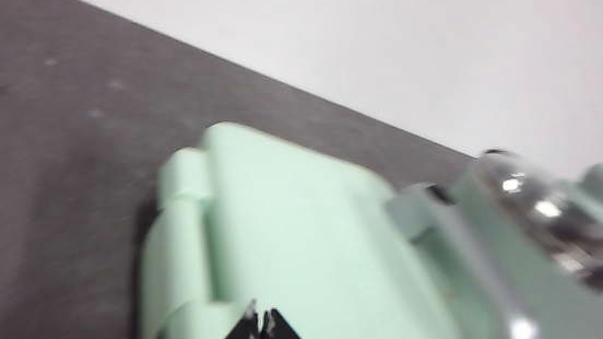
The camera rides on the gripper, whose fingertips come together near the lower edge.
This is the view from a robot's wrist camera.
Sighting down the gripper, is the flat griddle lid at pixel (341, 306) within 4 cm of that line? Answer yes or no. Answer: No.
Say the depth of the flat griddle lid at pixel (341, 306). Answer in centimetres. Answer: About 25.2 cm from the camera.
